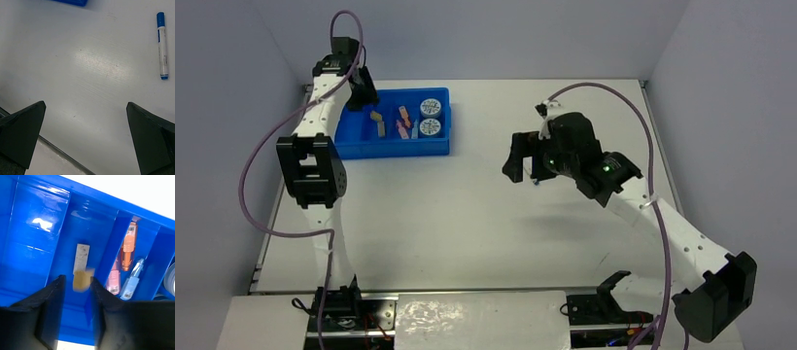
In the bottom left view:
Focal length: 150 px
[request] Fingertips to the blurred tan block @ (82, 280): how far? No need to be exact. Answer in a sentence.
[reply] The blurred tan block @ (82, 280) is 103 millimetres away.
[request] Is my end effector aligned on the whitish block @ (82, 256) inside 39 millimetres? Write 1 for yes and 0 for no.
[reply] 0
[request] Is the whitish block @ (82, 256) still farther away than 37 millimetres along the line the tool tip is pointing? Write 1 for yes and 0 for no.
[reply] 1
